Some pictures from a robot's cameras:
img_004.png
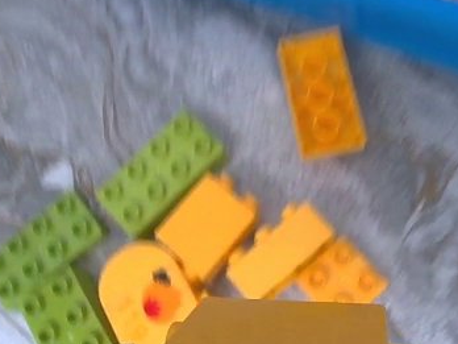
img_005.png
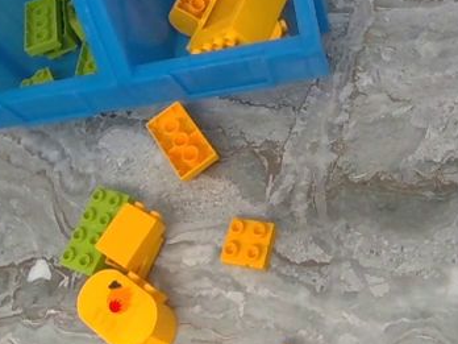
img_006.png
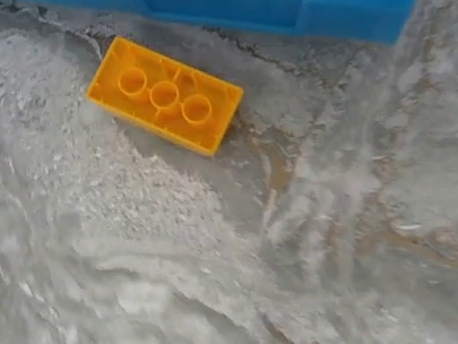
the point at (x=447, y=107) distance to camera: 24 cm.
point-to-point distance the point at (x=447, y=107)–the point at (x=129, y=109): 15 cm.
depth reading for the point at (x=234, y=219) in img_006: 24 cm.
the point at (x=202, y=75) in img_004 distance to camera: 29 cm.
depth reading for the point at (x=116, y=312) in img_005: 33 cm.
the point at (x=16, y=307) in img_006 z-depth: 24 cm.
